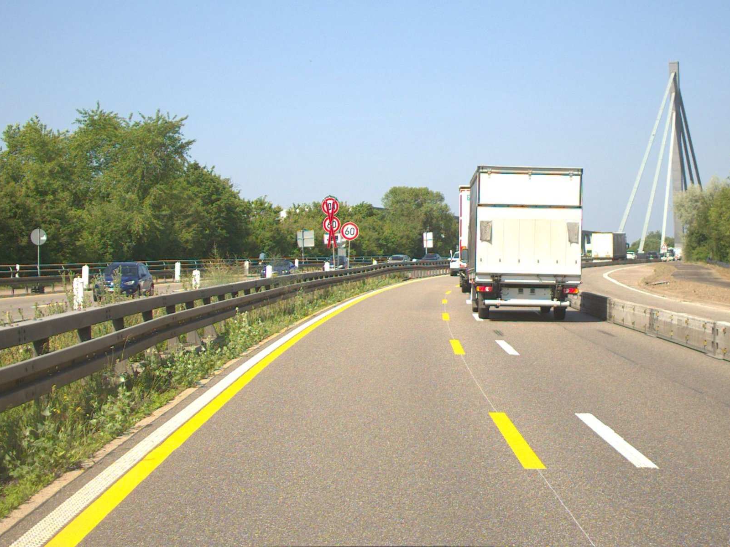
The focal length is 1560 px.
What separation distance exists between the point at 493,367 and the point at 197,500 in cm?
1125

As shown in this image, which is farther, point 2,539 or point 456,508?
point 456,508

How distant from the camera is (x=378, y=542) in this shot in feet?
26.5

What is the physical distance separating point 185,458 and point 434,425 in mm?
2945

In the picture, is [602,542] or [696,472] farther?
[696,472]

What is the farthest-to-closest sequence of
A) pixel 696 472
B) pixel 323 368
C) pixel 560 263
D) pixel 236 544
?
pixel 560 263, pixel 323 368, pixel 696 472, pixel 236 544

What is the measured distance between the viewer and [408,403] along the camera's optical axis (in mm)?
15430

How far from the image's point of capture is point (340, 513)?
9.15 metres

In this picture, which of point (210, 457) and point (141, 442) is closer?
point (210, 457)

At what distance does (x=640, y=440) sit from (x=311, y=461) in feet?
9.87

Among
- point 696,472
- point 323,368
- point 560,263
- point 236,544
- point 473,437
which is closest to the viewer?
point 236,544

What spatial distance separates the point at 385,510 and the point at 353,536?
82 cm

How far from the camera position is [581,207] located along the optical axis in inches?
1306

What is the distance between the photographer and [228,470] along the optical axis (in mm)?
10657

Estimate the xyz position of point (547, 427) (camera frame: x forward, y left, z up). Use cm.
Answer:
(1348, -158, -132)

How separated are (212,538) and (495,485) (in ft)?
8.29

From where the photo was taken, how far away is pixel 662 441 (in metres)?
12.6

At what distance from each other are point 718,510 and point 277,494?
8.77 feet

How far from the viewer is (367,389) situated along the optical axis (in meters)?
16.9

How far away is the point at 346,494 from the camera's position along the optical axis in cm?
979

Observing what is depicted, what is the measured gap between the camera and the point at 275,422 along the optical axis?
44.5 feet

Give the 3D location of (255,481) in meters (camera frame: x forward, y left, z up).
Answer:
(10.20, 0.71, -1.34)

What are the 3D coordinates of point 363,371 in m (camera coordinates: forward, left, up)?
(19.46, 0.02, -1.21)
